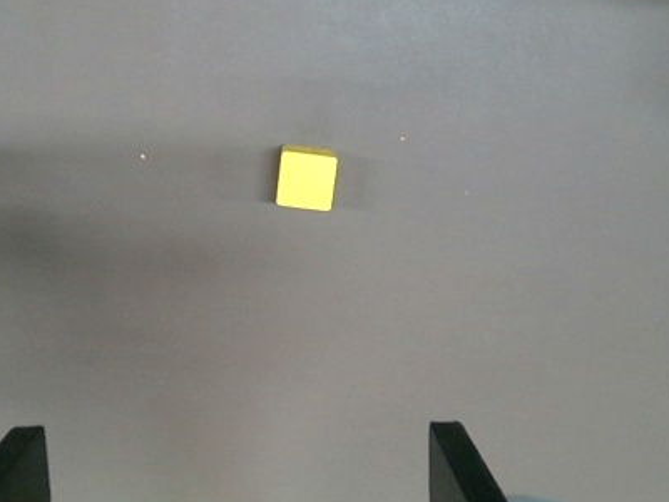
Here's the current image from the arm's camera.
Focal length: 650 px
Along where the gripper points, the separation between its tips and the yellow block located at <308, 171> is 40.7 centimeters.
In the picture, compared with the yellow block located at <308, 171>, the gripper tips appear lower.
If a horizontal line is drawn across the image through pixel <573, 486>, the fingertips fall above it.
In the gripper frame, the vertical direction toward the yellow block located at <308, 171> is up.
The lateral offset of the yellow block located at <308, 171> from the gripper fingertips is 3.8 centimeters right.
